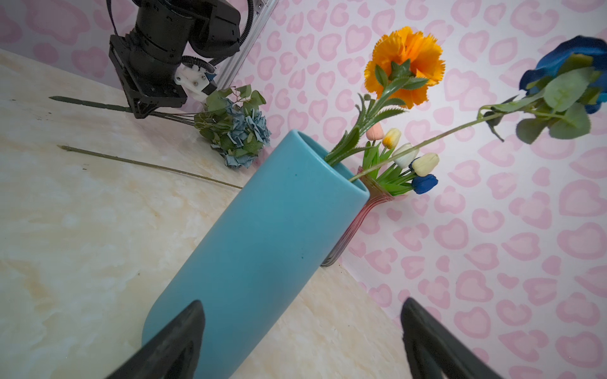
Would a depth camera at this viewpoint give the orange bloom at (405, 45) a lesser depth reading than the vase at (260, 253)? no
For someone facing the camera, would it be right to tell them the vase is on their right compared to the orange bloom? yes
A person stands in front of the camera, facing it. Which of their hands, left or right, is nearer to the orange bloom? left
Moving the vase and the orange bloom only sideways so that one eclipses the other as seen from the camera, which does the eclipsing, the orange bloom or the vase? the vase
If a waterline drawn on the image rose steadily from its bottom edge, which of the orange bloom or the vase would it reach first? the vase
